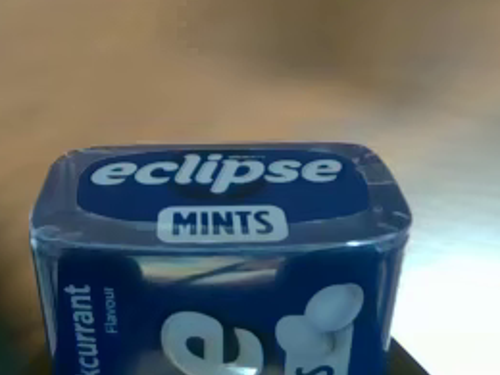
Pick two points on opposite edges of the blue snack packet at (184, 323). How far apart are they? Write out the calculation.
True span ≈ 3.8 cm
Edge pixels: (47, 323), (389, 323)
Span in pixels = 389 - 47 = 342 px
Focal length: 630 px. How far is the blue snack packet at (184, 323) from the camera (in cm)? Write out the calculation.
Depth = focal length × true span / span in pixels = 630 × 3.8 / 342 = 7.0 cm
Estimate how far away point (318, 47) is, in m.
0.17
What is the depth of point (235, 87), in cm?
18.7
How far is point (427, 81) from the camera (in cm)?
16.2
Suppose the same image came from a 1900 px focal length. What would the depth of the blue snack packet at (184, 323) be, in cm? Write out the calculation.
Depth = focal length × true span / span in pixels = 1900 × 3.8 / 342 = 21.1 cm
